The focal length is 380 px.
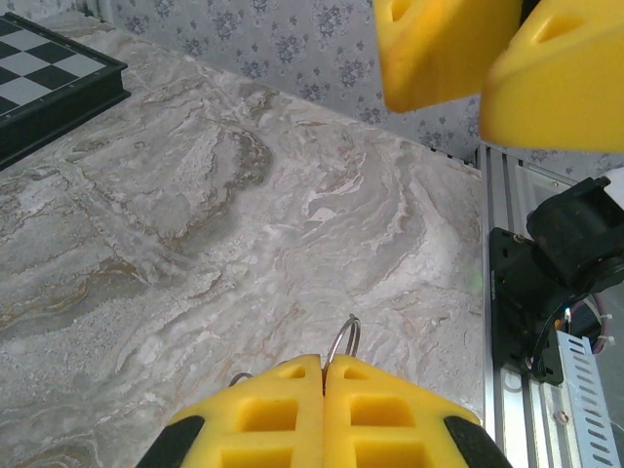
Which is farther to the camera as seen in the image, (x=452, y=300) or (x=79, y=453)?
(x=452, y=300)

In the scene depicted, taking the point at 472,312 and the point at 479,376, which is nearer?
the point at 479,376

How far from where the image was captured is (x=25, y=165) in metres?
0.39

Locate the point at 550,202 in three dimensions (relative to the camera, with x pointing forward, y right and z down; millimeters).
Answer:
(357, 220, -30)

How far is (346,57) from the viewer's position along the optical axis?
2.059 ft

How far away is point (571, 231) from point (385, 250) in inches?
7.13

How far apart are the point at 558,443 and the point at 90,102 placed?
1.997 ft

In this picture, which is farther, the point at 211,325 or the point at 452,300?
the point at 452,300

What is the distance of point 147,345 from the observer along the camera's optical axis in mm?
307

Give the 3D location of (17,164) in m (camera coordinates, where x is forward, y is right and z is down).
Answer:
(0.392, -0.310, -0.073)

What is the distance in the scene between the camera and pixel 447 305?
0.41 meters

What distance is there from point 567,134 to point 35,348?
0.35m

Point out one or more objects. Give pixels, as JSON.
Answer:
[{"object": "keyring", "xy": [356, 334]}]

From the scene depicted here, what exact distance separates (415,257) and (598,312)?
0.23m

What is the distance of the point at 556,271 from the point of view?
0.37 metres

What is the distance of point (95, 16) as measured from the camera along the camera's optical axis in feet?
2.22

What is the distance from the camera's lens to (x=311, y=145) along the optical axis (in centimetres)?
53.5

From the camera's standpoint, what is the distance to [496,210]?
544mm
